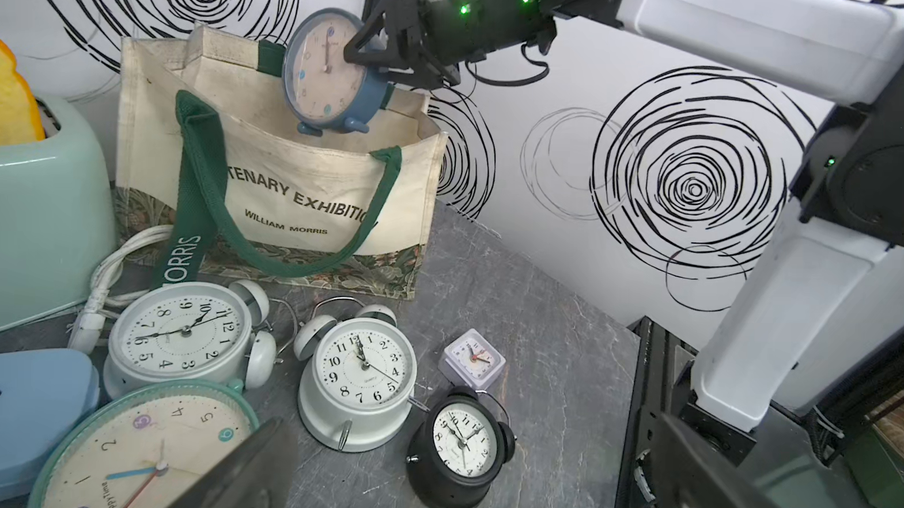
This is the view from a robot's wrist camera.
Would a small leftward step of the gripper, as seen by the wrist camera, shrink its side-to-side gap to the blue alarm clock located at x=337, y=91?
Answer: Yes.
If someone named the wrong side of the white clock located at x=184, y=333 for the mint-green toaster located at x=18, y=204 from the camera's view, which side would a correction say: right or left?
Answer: Left.
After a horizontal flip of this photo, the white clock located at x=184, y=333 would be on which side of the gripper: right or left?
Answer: Right.
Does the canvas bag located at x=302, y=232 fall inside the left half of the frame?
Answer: Yes.
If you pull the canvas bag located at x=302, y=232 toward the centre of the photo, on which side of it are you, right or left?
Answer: Right.
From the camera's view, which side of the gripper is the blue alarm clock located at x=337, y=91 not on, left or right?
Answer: Right.
